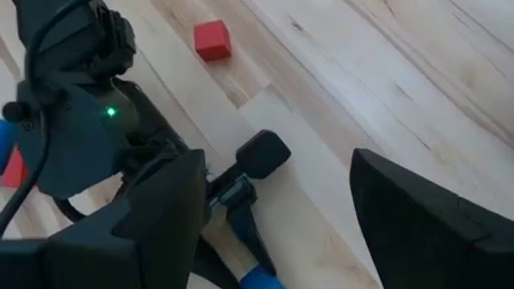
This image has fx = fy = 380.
Measured across, the red cube at pixel column 212, row 39 comes to 4 cm.
